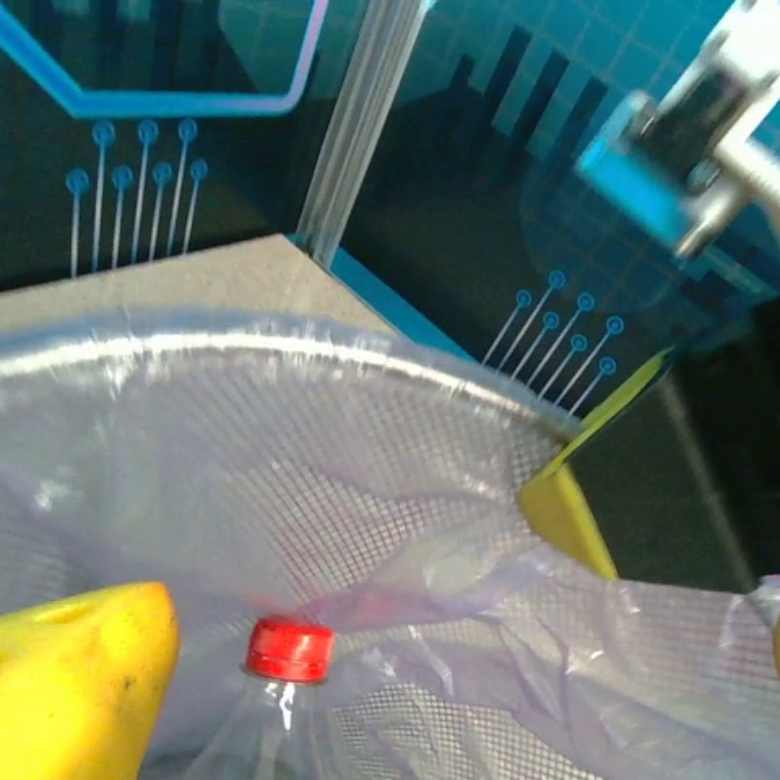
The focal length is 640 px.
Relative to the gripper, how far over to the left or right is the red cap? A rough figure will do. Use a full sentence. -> The left-right offset of the red cap with respect to the end effector is 64 millimeters to the left.
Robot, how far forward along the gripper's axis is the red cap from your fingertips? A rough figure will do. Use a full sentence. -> Measured along the approach axis, the fingertips are short of the red cap by 87 millimeters.
